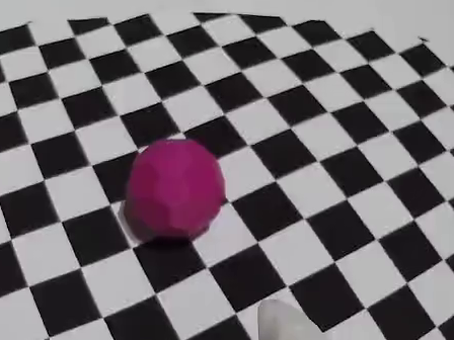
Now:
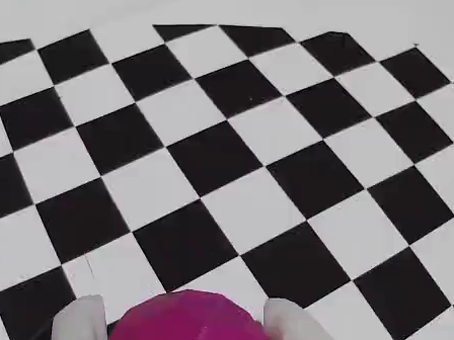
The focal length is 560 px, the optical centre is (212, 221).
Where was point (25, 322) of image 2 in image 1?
[115, 181]
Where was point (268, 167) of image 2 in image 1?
[267, 99]
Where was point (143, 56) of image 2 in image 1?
[187, 32]
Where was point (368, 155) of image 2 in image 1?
[332, 94]
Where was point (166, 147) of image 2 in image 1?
[203, 86]
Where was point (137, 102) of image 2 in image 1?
[183, 60]
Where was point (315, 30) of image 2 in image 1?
[302, 19]
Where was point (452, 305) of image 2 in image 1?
[384, 181]
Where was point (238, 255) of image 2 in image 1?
[248, 145]
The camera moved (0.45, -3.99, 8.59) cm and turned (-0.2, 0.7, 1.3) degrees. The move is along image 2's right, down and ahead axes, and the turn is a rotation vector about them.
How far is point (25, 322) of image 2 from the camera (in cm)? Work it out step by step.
In image 1: (115, 181)
Lens distortion: too large to triangulate
Depth: about 12.6 cm
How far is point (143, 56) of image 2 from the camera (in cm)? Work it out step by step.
In image 1: (187, 32)
Lens distortion: too large to triangulate
Depth: about 17.4 cm
